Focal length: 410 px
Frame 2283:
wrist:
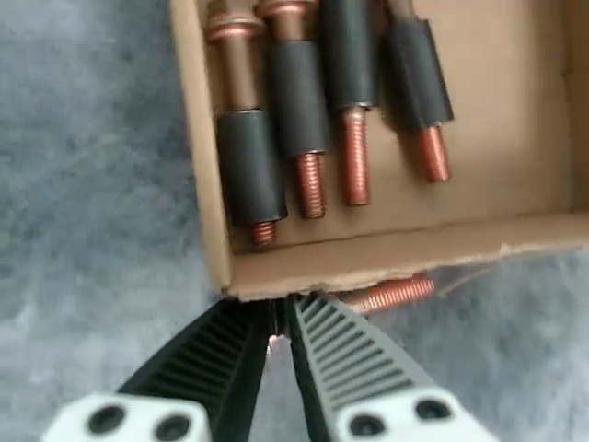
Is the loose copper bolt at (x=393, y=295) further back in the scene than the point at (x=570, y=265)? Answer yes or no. no
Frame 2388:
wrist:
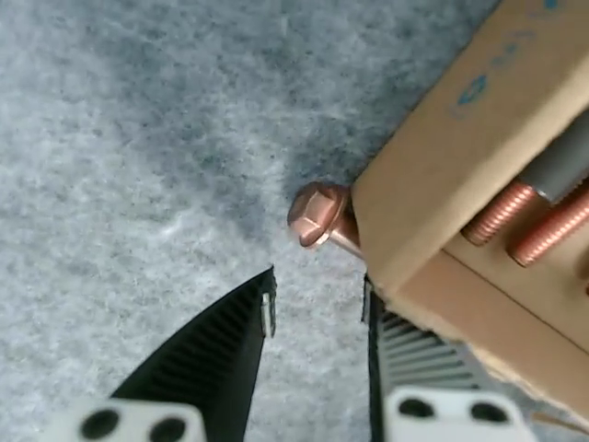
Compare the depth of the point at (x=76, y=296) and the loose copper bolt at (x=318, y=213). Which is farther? the point at (x=76, y=296)
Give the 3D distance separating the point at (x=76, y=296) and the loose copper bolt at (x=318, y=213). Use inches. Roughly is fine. roughly 3 inches
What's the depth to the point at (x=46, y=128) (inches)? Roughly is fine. roughly 5 inches
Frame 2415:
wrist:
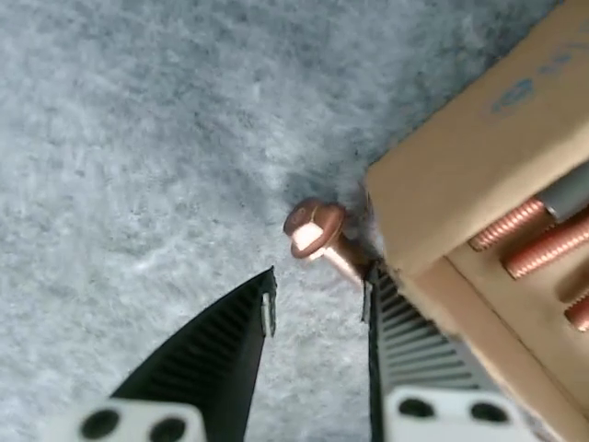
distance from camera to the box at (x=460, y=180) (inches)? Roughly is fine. roughly 4 inches
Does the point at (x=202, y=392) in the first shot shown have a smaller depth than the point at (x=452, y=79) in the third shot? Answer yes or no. yes
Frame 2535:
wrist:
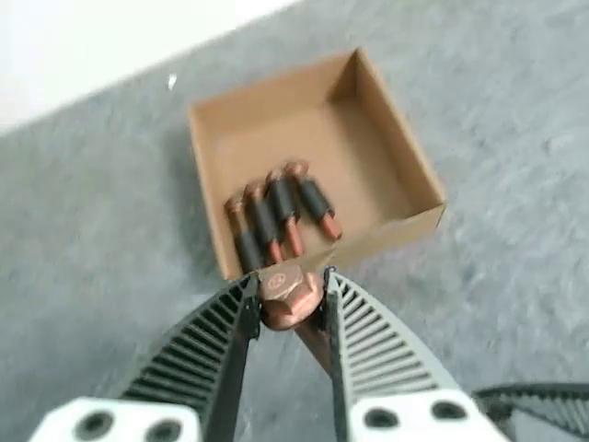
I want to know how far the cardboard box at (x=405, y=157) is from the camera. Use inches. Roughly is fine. roughly 12 inches
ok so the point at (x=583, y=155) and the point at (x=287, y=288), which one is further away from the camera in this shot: the point at (x=583, y=155)
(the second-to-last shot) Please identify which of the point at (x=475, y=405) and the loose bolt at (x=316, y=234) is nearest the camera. the point at (x=475, y=405)
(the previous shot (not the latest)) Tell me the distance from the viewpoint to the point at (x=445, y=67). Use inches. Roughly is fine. roughly 5 inches
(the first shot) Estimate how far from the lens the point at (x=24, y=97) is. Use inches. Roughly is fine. roughly 5 inches
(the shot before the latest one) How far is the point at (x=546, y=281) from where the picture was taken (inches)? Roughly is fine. roughly 6 inches
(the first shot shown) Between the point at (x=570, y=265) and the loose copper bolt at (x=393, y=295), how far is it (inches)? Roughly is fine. roughly 4 inches
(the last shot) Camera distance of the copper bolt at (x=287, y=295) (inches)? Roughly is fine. roughly 5 inches
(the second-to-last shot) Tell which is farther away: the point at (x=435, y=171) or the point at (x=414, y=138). the point at (x=414, y=138)
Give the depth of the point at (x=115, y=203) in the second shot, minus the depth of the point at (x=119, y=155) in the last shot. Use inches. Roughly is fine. -11 inches
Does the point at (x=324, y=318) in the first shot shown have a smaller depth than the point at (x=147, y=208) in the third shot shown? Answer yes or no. yes
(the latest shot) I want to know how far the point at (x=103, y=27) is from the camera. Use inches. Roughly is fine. roughly 15 inches
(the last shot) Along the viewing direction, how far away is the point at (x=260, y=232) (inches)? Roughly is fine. roughly 13 inches
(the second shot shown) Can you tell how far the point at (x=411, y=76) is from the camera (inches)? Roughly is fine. roughly 4 inches
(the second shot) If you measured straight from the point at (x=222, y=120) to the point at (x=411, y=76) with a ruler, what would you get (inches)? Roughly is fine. roughly 2 inches
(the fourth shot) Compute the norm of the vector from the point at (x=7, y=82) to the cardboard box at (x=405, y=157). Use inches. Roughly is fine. roughly 14 inches
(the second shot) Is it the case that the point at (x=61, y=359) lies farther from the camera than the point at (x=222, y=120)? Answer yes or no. yes
